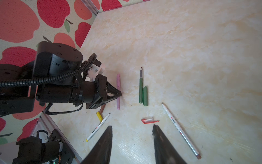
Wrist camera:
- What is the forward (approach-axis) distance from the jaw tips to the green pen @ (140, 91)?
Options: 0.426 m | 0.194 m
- 0.194 m
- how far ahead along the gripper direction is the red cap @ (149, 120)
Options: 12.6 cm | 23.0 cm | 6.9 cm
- 12.6 cm
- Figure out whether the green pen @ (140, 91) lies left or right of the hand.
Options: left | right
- right
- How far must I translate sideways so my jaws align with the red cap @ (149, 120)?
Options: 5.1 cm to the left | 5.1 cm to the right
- 5.1 cm to the right
